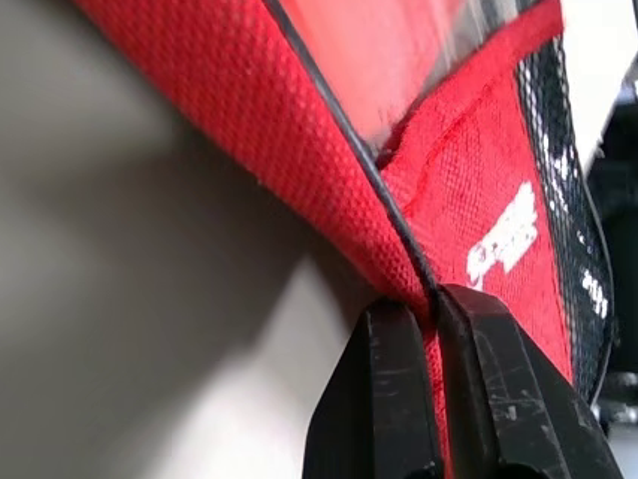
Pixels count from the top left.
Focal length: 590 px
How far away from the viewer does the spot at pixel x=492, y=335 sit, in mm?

75 millimeters.

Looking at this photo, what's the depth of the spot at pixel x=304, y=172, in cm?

7.5 centimeters.

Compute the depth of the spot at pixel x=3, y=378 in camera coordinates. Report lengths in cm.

8.4 centimeters.

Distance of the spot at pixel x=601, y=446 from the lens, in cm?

6.0 centimeters.

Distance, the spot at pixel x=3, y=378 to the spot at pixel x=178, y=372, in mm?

27 millimeters.

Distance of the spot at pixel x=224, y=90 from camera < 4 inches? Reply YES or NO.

YES.

